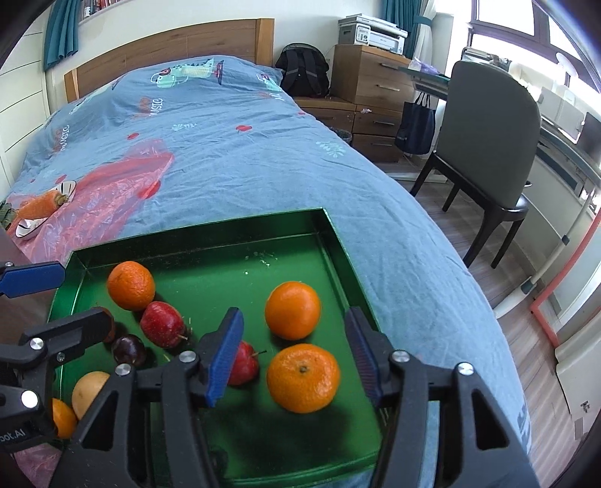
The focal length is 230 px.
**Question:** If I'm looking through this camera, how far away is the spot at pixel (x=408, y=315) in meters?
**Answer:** roughly 0.169 m

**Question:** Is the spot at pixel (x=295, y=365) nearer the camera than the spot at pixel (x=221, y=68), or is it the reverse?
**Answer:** the spot at pixel (x=295, y=365)

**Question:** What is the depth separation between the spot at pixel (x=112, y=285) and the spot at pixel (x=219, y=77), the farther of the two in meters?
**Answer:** roughly 0.670 m

